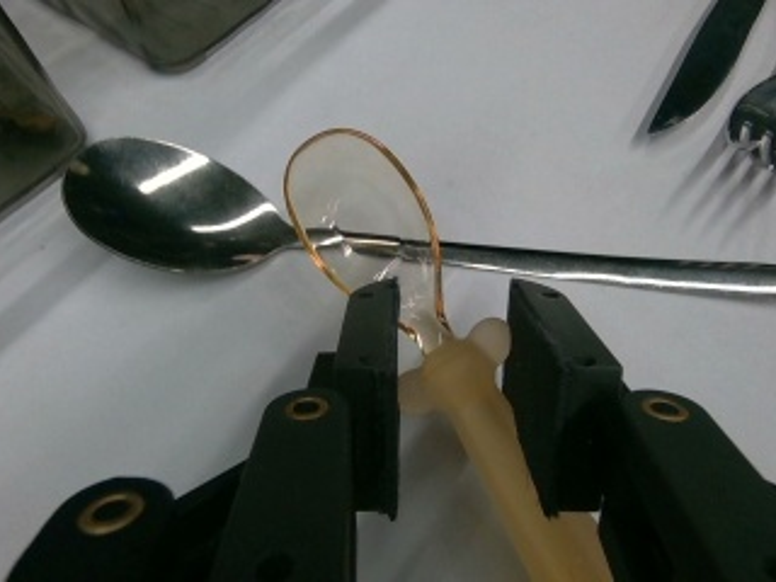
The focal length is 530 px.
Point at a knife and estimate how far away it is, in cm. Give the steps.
Location: (716, 47)
Edge pixels: (687, 56), (726, 76)
Apparent span = sqrt((726 - 687)**2 + (76 - 56)**2) = 44 px
Actual span ~ 1.4 cm
Distance = focal length * actual span / apparent span = 530 * 1.4 / 44 = 16.9 cm
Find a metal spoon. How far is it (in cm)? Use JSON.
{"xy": [158, 202], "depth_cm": 12.3}
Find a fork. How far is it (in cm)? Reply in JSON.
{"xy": [772, 115], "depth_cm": 16.1}
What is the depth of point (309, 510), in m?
0.05
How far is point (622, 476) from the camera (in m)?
0.07
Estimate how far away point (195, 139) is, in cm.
15.5
